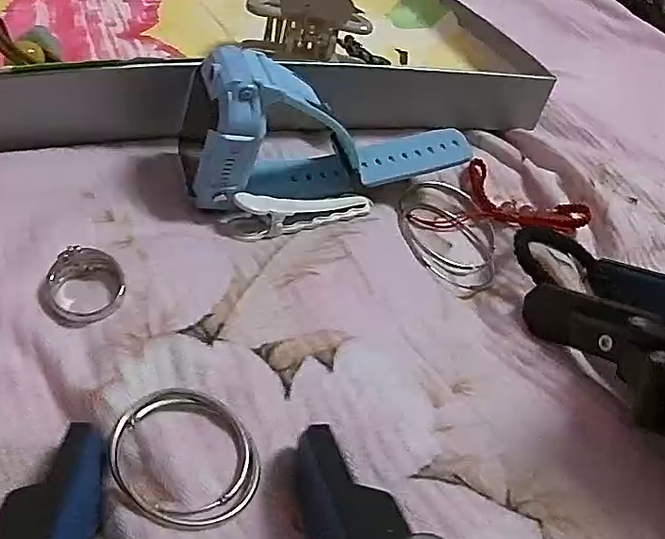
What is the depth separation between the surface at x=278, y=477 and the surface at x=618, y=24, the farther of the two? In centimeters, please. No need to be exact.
49

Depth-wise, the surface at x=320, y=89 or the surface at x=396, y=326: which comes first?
surface at x=396, y=326

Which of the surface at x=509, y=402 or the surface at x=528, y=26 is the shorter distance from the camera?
surface at x=509, y=402

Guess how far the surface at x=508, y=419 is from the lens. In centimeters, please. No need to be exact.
15

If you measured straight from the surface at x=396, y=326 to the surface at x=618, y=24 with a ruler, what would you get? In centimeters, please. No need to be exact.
63

